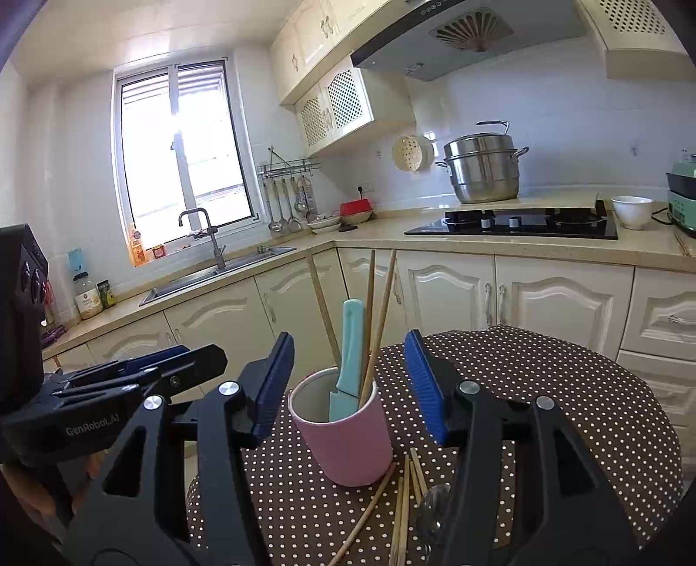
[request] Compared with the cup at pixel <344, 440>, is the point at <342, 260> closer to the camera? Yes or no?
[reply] no
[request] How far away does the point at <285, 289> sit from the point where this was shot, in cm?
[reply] 117.1 cm
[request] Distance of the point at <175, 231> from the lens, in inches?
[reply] 52.9 in
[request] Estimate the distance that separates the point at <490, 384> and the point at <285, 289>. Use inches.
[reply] 39.2 in
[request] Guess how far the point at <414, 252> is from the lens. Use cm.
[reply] 89.0 cm
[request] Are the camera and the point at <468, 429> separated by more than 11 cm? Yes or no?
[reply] no
